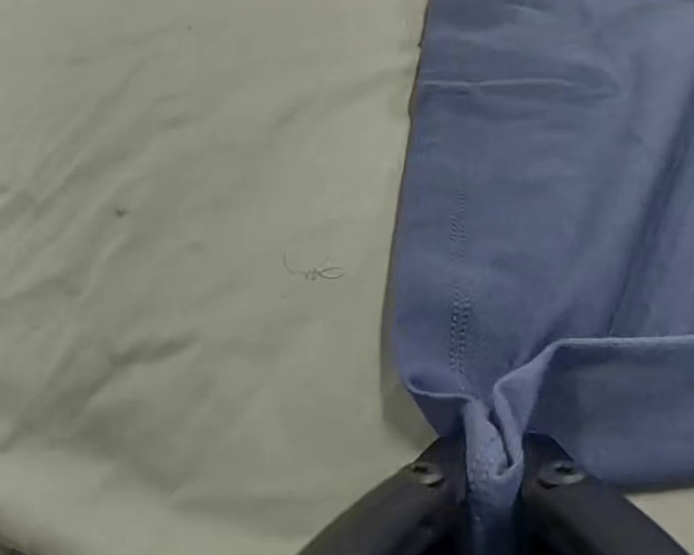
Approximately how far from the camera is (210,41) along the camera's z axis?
0.798 feet

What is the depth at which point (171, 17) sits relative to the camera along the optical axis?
272 mm

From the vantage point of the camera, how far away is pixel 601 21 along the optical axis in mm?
220

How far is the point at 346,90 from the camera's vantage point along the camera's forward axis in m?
0.202

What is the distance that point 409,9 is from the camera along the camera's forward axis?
0.810 ft

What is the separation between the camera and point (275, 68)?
216 millimetres
